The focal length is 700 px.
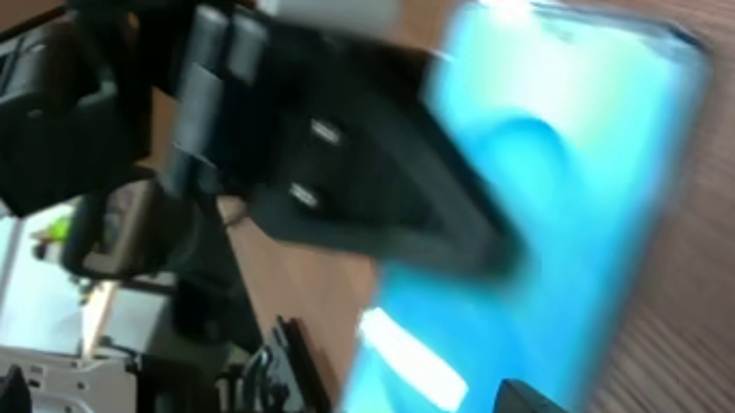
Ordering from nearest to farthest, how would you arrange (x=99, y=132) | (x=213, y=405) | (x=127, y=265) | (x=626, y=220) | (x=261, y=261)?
1. (x=626, y=220)
2. (x=99, y=132)
3. (x=213, y=405)
4. (x=261, y=261)
5. (x=127, y=265)

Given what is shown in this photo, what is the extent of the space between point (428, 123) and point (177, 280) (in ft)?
6.918

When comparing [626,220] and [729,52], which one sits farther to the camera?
[729,52]

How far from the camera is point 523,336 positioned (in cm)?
17.4

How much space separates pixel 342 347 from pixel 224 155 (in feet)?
1.236

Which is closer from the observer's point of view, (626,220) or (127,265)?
(626,220)

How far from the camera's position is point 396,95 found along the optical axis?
195 millimetres

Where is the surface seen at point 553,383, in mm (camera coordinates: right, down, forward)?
(41, 40, 169)

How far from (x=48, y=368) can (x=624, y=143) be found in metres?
0.388

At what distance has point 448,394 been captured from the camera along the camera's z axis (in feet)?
0.621

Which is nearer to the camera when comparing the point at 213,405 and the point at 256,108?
the point at 256,108

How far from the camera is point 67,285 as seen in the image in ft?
7.854

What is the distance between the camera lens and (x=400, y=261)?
19.2cm

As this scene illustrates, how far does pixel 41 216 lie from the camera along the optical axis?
2.254 meters

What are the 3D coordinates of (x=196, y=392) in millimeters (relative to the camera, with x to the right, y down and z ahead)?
(-120, 130, 485)

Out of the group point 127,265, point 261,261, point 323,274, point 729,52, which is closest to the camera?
point 729,52

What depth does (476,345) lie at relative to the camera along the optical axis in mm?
184

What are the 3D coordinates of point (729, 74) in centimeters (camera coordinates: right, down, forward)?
(15.5, -5.8, 32.5)

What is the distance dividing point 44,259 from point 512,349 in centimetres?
234.8

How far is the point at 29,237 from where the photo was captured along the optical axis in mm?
2281

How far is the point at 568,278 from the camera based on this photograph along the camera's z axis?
0.166 meters

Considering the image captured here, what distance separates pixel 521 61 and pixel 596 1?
0.842 feet
